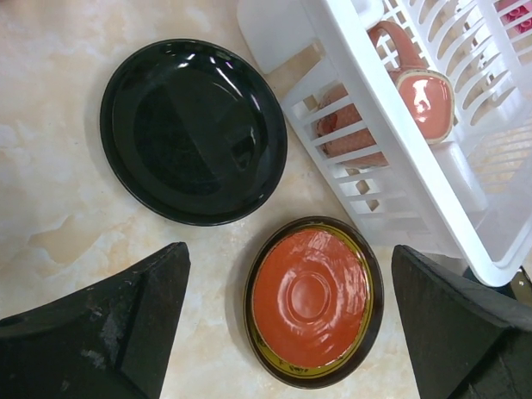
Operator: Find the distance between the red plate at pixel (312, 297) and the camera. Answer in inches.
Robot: 13.0 inches
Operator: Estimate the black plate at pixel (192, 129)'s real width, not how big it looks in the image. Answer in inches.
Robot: 5.9 inches
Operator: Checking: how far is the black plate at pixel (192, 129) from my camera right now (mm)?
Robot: 299 millimeters
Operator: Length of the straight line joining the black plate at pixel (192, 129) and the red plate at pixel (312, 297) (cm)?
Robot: 17.7 centimeters
